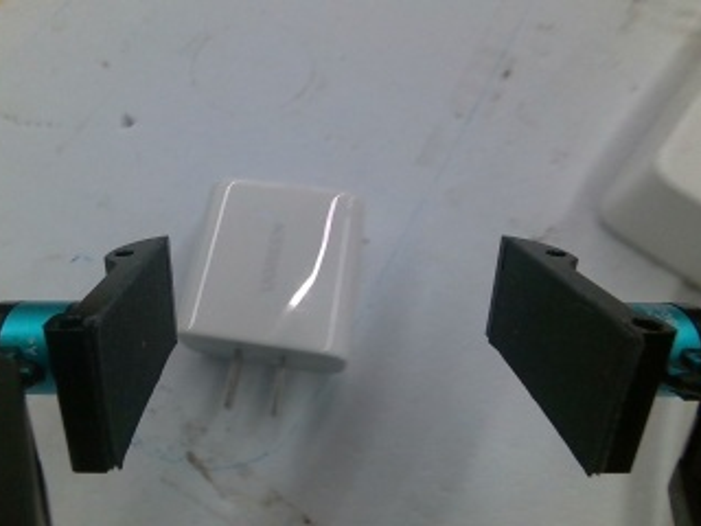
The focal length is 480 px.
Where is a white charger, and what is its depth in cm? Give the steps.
Pixel: (266, 305)
Endpoints: (188, 287), (353, 307)
Size in pixels = √((353 - 188)² + (307 - 287)²) = 166 px
Real size ≈ 4.6 cm
Depth = focal length · real size / size in pixels = 480 · 4.6 / 166 = 13.3 cm
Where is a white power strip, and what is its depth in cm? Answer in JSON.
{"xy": [680, 202], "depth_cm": 13.5}
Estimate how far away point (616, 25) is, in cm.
20.0
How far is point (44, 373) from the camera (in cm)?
7.5
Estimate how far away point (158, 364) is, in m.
0.096
